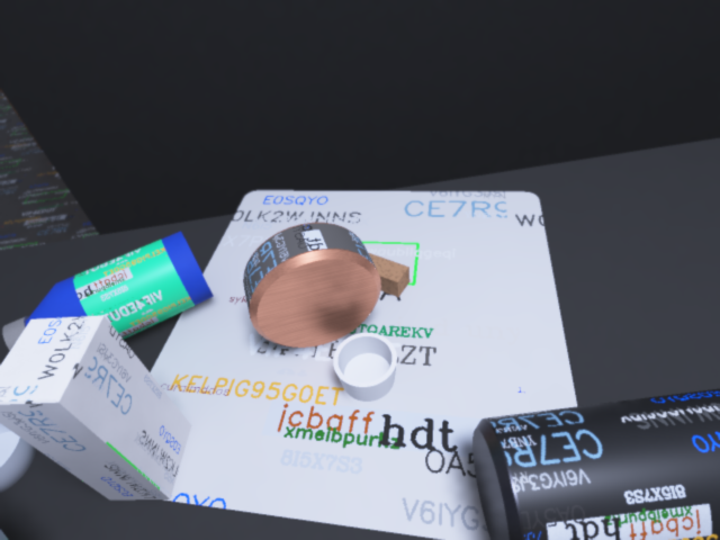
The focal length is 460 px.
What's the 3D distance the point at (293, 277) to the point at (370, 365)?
8 cm
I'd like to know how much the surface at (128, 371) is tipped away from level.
90 deg
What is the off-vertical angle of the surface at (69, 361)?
89 deg
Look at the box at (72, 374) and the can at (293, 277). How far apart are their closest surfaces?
6 cm
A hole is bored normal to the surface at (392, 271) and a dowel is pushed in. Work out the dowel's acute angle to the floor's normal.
1 deg
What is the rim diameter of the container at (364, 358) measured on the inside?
3 cm
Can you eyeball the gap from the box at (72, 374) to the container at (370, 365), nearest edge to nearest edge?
9 cm
